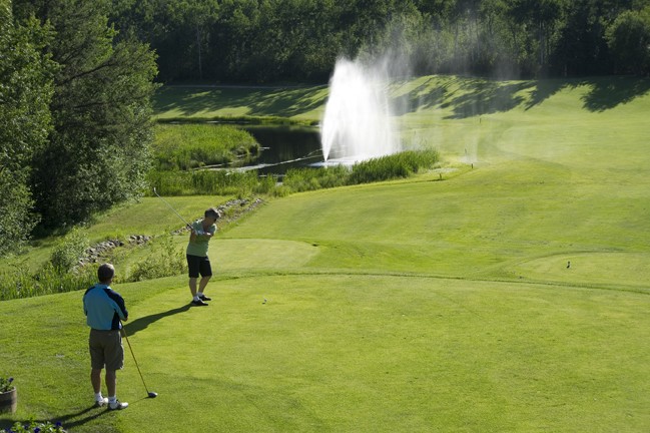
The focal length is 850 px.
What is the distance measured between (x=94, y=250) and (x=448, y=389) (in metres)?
23.9

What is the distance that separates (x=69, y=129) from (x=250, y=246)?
23442mm

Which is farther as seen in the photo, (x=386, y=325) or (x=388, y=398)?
(x=386, y=325)

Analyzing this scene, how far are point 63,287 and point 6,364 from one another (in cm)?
910

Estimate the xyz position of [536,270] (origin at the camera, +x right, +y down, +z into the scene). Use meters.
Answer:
(6.20, 1.57, 25.03)

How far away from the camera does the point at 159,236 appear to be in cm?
3644

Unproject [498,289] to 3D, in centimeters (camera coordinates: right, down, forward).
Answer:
(392, 164, 1931)

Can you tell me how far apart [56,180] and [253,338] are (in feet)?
114

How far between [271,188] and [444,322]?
35.3 metres

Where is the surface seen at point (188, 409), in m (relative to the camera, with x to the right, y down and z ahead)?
(-1.90, 2.68, 11.88)

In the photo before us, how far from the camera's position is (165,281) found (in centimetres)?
2000

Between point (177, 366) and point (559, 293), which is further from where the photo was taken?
point (559, 293)

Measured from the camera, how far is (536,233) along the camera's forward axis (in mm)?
33812

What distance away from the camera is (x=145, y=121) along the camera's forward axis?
5278cm

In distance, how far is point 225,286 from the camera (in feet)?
63.9

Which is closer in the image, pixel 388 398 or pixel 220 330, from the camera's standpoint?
pixel 388 398

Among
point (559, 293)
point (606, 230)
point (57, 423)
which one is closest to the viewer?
point (57, 423)

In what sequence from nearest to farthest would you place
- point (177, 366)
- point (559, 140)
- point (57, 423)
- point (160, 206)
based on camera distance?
1. point (57, 423)
2. point (177, 366)
3. point (160, 206)
4. point (559, 140)

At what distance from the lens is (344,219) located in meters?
39.6

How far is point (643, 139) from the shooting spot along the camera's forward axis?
65.4 m

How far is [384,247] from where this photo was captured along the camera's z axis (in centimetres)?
3030

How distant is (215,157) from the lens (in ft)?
252

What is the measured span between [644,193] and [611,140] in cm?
2585
